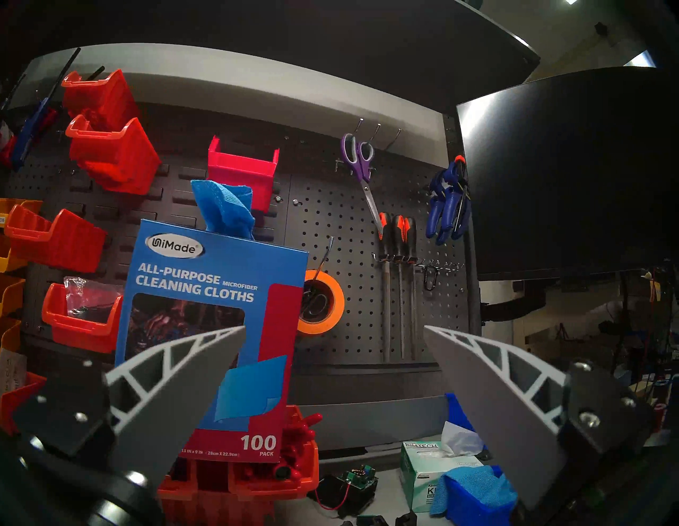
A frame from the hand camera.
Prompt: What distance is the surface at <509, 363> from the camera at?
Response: 70 mm.

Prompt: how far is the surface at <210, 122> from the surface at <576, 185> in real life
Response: 683 mm.

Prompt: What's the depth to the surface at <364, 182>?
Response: 492 mm.

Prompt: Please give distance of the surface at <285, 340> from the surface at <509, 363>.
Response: 237 mm.

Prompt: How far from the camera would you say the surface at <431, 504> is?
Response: 333 mm.

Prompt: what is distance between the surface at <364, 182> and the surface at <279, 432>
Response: 426 mm.

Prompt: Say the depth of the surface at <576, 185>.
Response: 333 mm.

